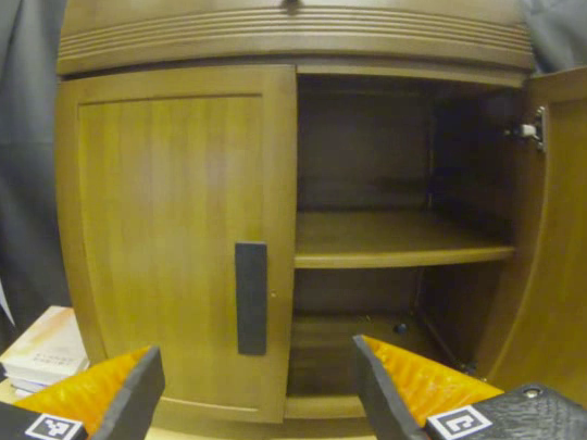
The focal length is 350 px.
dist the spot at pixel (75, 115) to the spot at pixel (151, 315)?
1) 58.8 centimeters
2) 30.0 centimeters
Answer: 2) 30.0 centimeters
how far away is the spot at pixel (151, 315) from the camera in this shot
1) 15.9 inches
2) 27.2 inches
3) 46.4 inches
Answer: 1) 15.9 inches
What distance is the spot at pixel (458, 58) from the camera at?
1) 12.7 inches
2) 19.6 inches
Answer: 1) 12.7 inches
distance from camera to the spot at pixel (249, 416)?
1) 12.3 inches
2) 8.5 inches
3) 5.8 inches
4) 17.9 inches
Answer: 4) 17.9 inches
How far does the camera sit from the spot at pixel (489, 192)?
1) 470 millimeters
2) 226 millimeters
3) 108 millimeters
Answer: 1) 470 millimeters
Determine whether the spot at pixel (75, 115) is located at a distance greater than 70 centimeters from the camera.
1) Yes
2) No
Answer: 2) No
